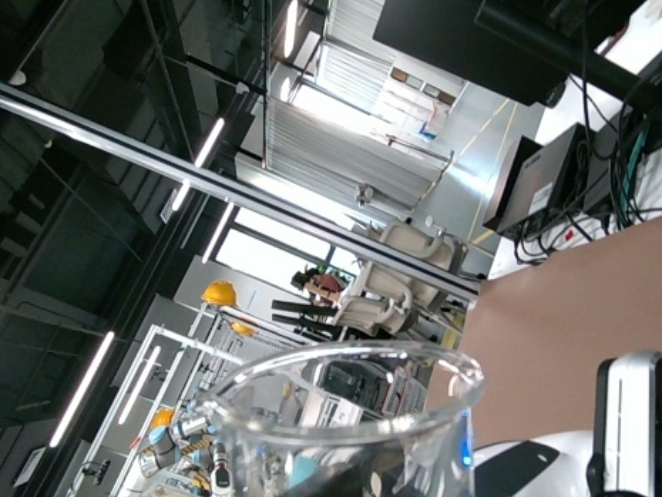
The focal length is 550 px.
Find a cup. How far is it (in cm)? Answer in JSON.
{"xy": [348, 440], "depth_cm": 9.1}
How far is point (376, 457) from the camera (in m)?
0.093
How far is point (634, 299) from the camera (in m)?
0.701
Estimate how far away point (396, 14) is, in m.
0.868
